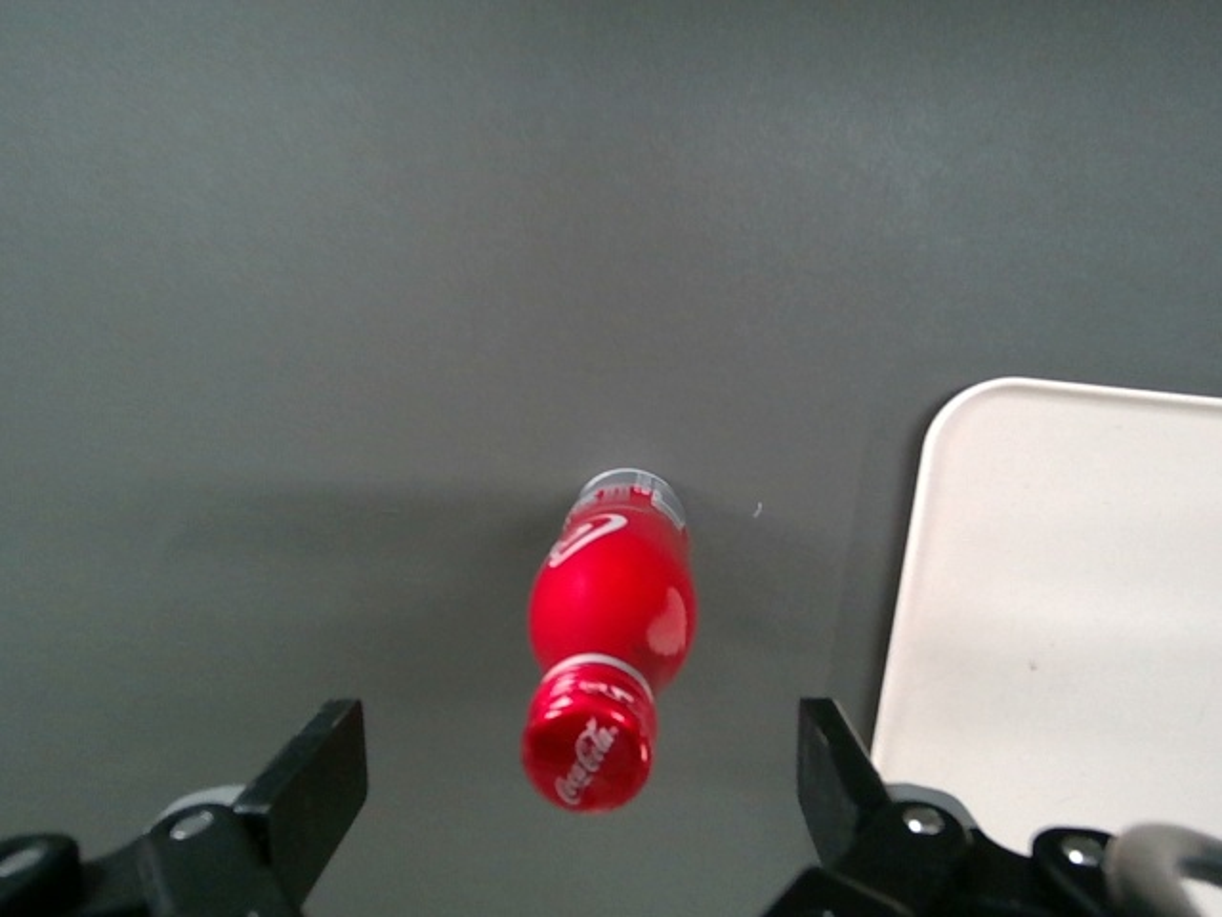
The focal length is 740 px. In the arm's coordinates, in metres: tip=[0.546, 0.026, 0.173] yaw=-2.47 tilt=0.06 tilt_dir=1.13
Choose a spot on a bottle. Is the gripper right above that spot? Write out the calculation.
Bottle: at (613, 597)
Where the gripper would land: (573, 712)
Offset right in the image ~ 0.006 m
Offset up in the image ~ 0.009 m
Image right, in the arm's axes = (cos(yaw), sin(yaw)) = (cos(-2.47), sin(-2.47)) = (-0.783, -0.622)
Image up, in the arm's axes = (-sin(yaw), cos(yaw)) = (0.622, -0.783)
Move = offset right * image right + offset up * image up = 0.006 * (-0.783, -0.622) + 0.009 * (0.622, -0.783) = (0.001, -0.011) m
New position = tip + move = (0.546, 0.026) + (0.001, -0.011) = (0.547, 0.015) m
Length of the move = sqrt(0.001**2 + (-0.011)**2) = 0.011 m
Lined up (within 0.02 m)? 0.011 < 0.02, so yes
